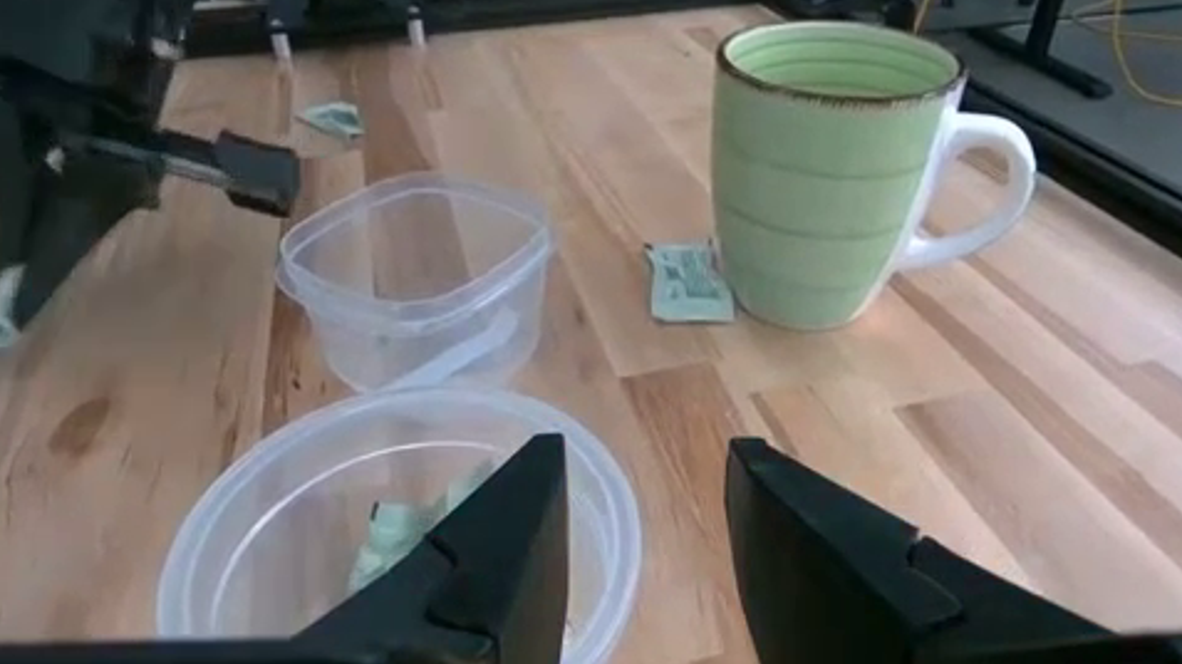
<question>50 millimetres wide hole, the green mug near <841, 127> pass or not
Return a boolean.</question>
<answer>False</answer>
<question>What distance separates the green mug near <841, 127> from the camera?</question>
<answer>Somewhere near 26.2 centimetres.</answer>
